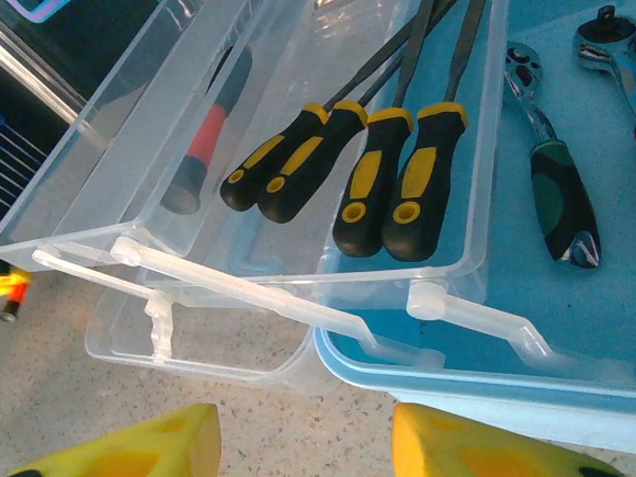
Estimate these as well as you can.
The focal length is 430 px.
Operator: How far past the fingertips, in the pointing direction, is the ratchet at (560,197) in centimetres? Answer in JSON.
Robot: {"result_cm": 10.7}
Operator: how much to move the arm left or right and up or down so it lines up with the ratchet at (560,197)
In centimetres, please. Answer in JSON. Use signs: + is left and up.
Robot: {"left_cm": -10.9, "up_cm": 1.9}
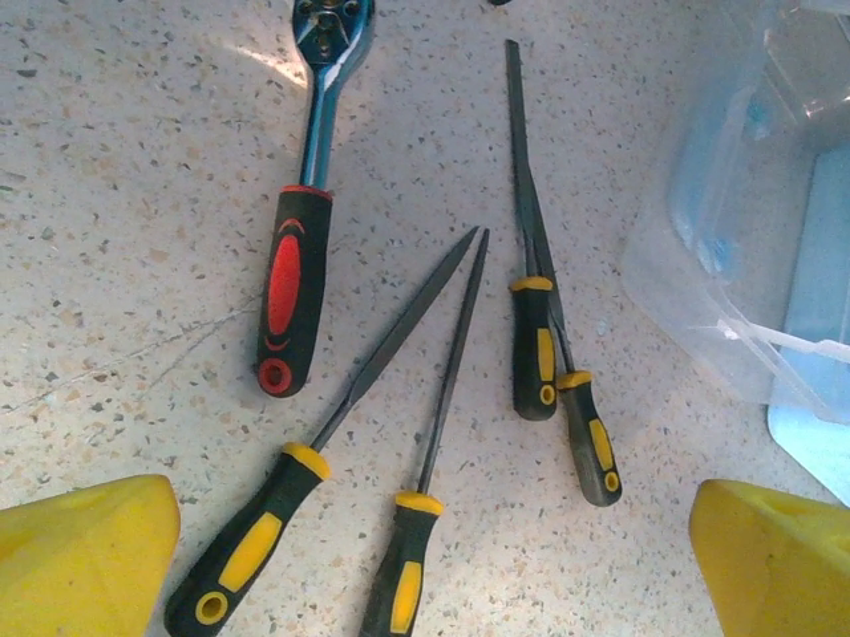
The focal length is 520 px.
Operator: How far past the fingertips, in the pointing direction, is the red-handled ratchet at (295,284) in centimetres? Answer in JSON.
Robot: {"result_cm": 7.9}
Operator: how much to move the arm left or right and up or down so it lines up with the red-handled ratchet at (295,284)
In centimetres, please. Answer in JSON. Positive means left and up.
Robot: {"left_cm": 4.3, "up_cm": 0.9}
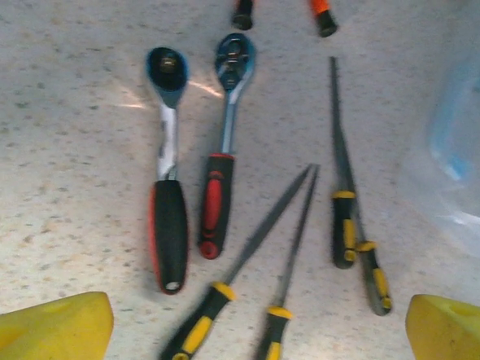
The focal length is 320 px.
Operator: How far past the fingertips, in the pointing direction, is the black-handled ratchet at (168,219) in centimetres? Answer in JSON.
Robot: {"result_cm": 8.9}
